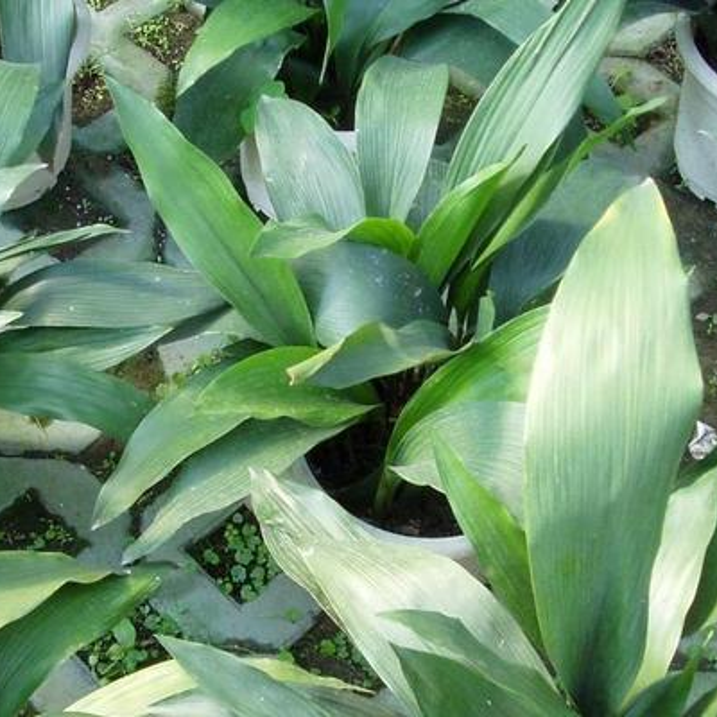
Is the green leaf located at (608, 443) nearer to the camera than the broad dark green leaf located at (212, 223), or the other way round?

the green leaf

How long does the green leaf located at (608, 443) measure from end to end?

41.1 cm

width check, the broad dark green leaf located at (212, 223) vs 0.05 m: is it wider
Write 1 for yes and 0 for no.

1

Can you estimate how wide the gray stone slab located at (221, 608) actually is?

14.2 cm

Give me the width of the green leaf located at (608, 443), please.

12.2 cm

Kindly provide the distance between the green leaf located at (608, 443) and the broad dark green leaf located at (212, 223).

50.2 cm

